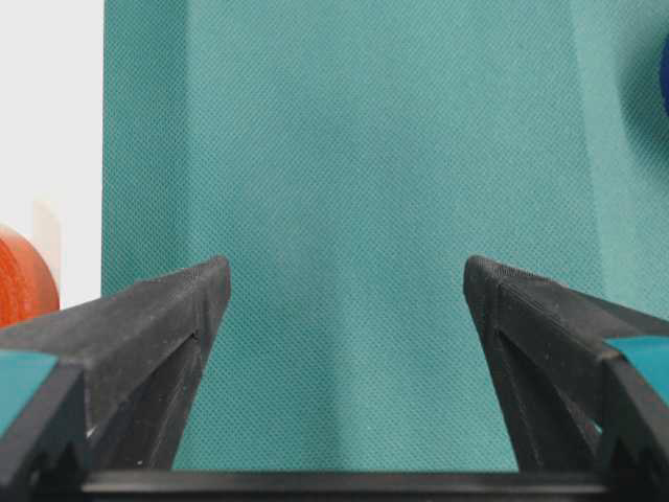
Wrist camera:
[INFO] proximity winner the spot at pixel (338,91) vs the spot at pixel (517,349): The spot at pixel (517,349).
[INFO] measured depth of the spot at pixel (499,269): 15 cm.
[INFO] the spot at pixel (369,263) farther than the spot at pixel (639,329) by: 11 cm.
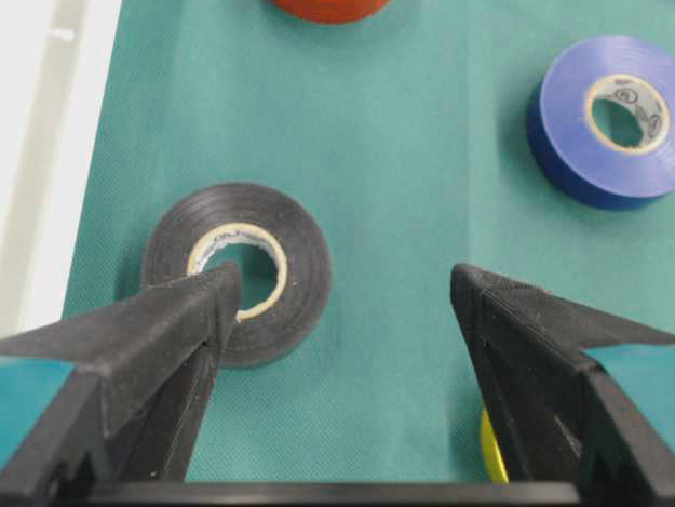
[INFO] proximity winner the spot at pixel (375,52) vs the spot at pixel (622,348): The spot at pixel (622,348).
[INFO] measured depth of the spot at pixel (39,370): 9 cm.
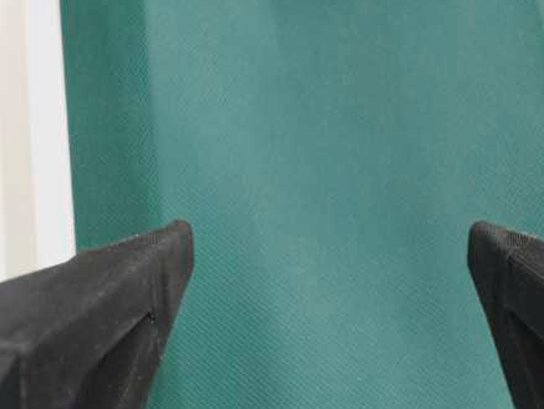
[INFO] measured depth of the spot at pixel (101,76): 27 cm.
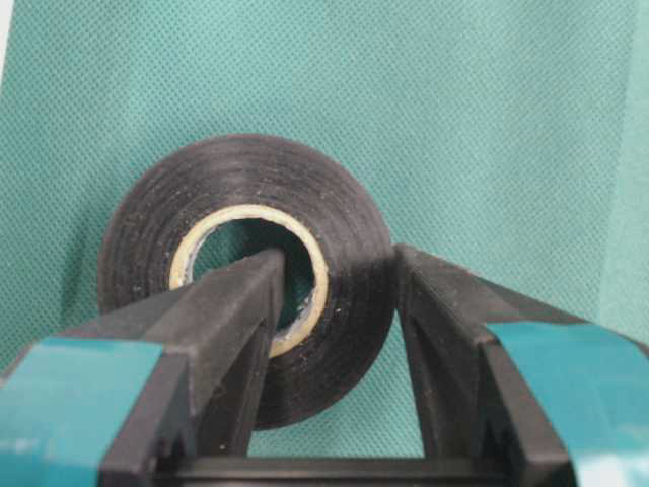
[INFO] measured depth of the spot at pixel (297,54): 16 cm.
